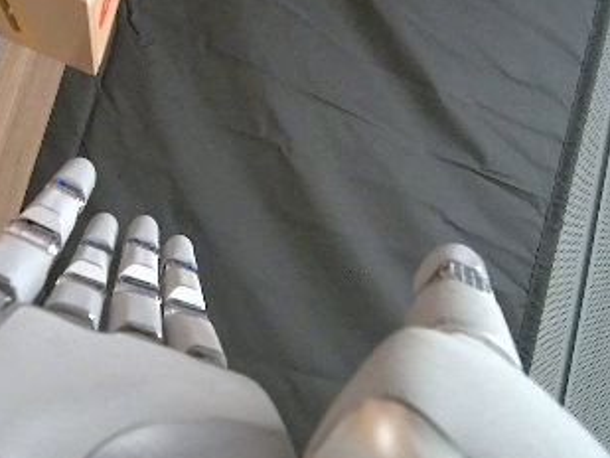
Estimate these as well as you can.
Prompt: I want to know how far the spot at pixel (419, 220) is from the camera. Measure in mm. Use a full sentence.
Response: From where the picture was taken, the spot at pixel (419, 220) is about 763 millimeters away.

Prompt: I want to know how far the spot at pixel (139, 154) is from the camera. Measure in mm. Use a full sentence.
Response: From where the picture was taken, the spot at pixel (139, 154) is about 572 millimeters away.

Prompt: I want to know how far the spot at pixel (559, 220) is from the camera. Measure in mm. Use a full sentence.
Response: From where the picture was taken, the spot at pixel (559, 220) is about 874 millimeters away.

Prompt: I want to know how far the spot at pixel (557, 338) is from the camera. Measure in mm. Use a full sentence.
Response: From where the picture was taken, the spot at pixel (557, 338) is about 1557 millimeters away.

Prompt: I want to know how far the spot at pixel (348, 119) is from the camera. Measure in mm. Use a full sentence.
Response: From where the picture was taken, the spot at pixel (348, 119) is about 716 millimeters away.

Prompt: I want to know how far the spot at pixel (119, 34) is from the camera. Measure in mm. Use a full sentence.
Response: From where the picture was taken, the spot at pixel (119, 34) is about 567 millimeters away.

